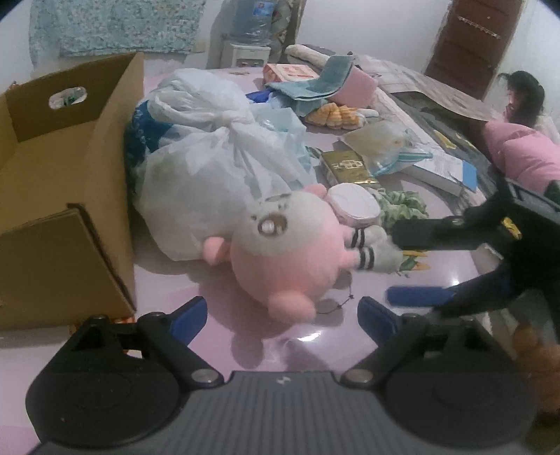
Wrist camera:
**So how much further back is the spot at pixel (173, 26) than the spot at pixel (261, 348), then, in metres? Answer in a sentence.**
The spot at pixel (173, 26) is 1.009 m farther back.

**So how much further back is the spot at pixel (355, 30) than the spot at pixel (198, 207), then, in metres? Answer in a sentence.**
The spot at pixel (355, 30) is 1.407 m farther back.

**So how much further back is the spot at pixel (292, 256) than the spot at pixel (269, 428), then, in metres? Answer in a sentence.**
The spot at pixel (292, 256) is 0.113 m farther back.

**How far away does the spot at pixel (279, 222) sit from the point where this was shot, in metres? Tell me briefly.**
Roughly 0.161 m from the viewpoint.

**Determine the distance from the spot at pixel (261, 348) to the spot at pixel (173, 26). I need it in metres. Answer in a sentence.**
It comes to 1.931 m.

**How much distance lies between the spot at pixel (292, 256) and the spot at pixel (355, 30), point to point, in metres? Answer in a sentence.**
It comes to 2.332 m.

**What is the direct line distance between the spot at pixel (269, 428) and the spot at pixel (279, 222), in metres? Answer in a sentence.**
I get 0.128 m.

